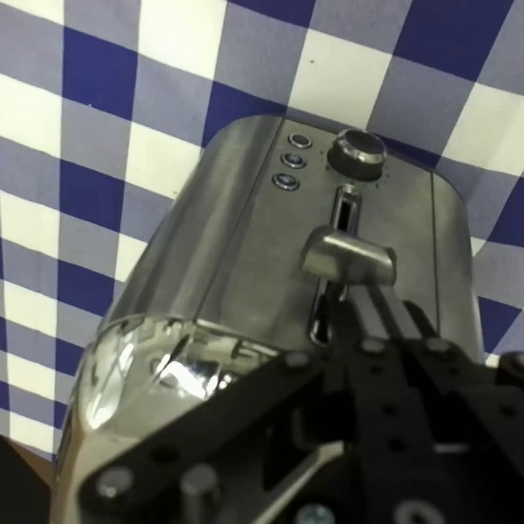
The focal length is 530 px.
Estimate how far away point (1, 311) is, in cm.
43.6
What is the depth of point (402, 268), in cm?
21.3
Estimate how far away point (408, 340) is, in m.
0.134
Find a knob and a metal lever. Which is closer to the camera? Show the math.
Knob: pixel (359, 151), depth ≈ 24.7 cm
Metal lever: pixel (349, 257), depth ≈ 17.7 cm
Compare the depths: 17.7 < 24.7
Closer to the camera: metal lever
